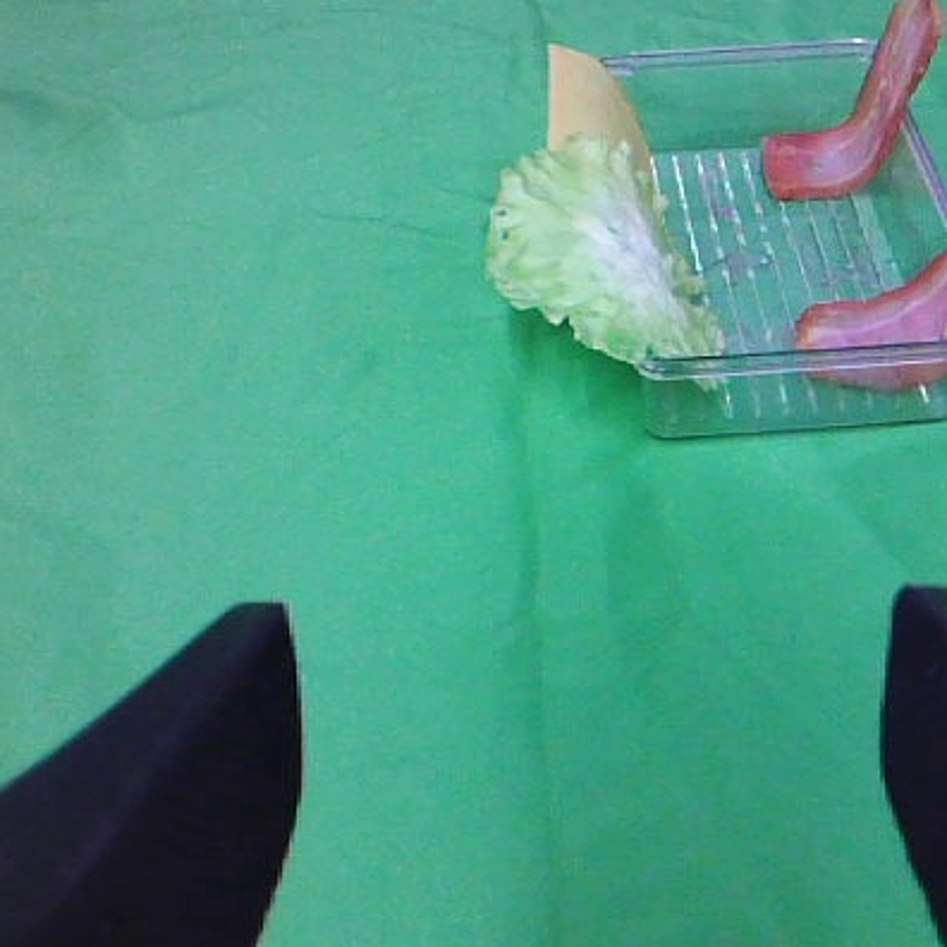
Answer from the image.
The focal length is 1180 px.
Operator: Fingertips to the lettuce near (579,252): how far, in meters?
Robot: 0.323 meters
